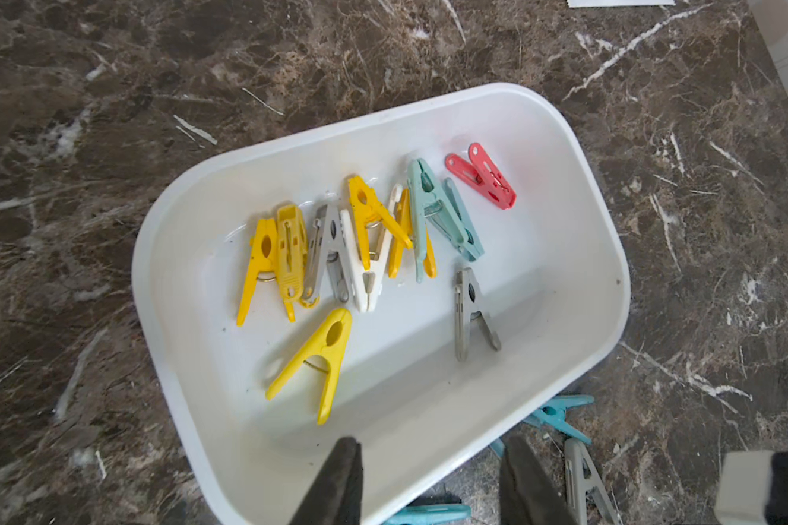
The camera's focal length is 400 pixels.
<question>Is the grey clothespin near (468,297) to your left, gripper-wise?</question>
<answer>No.</answer>
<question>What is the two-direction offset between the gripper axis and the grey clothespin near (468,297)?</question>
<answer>In the gripper frame, pointing the fingers straight at the grey clothespin near (468,297) calls for a shift of 2.6 cm right and 6.4 cm down.</answer>
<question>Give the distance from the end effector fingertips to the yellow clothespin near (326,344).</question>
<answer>It's 13.8 cm.</answer>
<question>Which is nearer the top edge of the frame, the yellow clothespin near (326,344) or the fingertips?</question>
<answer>The yellow clothespin near (326,344) is closer to the top edge than the fingertips.</answer>
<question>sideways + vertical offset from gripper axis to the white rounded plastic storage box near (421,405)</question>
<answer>It's 0.5 cm left and 10.8 cm down in the gripper's frame.</answer>
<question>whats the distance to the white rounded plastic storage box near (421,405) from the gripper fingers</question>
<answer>Estimated at 15.4 cm.</answer>
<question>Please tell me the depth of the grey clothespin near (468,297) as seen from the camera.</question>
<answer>Roughly 26.0 cm from the viewpoint.</answer>
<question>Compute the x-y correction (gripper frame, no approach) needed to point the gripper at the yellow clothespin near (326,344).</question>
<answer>To line the gripper up with the yellow clothespin near (326,344) in its own frame, it should move 5.7 cm left and 6.2 cm down.</answer>
